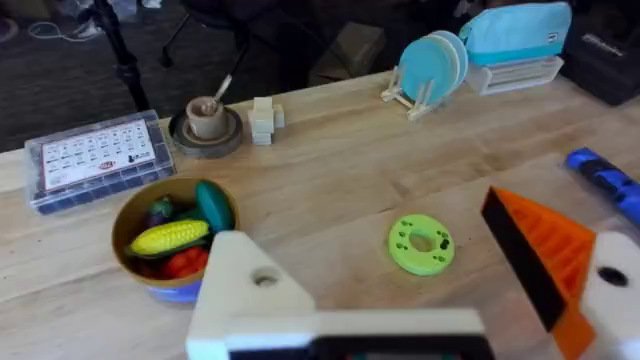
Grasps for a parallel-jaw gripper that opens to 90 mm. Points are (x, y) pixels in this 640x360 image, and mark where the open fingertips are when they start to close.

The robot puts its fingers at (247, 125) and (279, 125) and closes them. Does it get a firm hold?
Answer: Yes

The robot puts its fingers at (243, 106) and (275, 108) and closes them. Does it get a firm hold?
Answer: No

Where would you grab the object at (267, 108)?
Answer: [[249, 122], [279, 122]]

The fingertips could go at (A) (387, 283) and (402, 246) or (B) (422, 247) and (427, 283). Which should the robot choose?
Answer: B

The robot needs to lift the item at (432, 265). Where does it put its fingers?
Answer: [[384, 250], [417, 244]]

